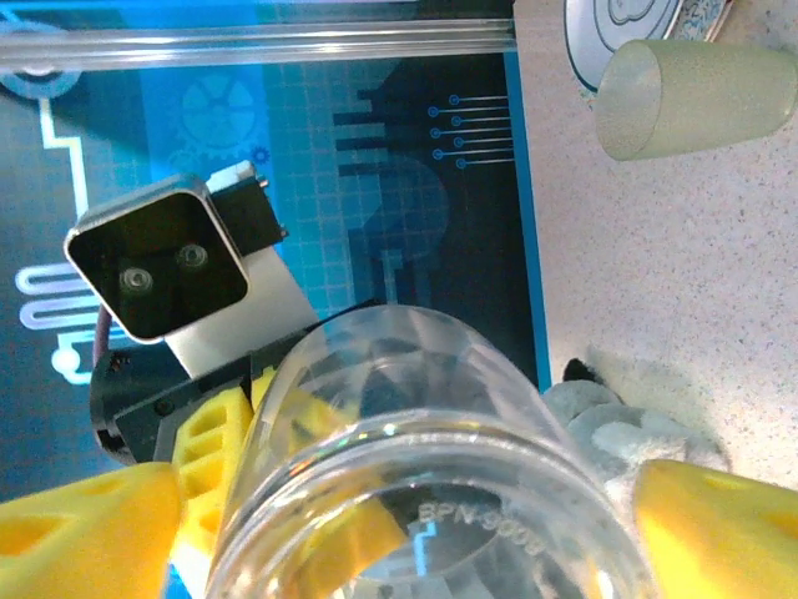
Which would a tape measure from the camera show a smaller reading for, the white plush toy or the pale frosted translucent cup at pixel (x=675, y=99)?
the pale frosted translucent cup
With a depth crop keeping only points closer than some threshold, which of the white plush toy or the pale frosted translucent cup could be kept while the other is removed?
the pale frosted translucent cup
If only the right half of the picture were blacked out, would the white plush toy be mostly blacked out too?
yes
In pixel coordinates where y counts downward from the top row, which of the pale frosted translucent cup or the white plush toy has the smaller y value?
the pale frosted translucent cup
If the image were rotated a full 360 degrees, which side would the pale frosted translucent cup be on, right or left?
right
Which way should the pale frosted translucent cup slide to reach the farther side edge of the photo, left or right?
left
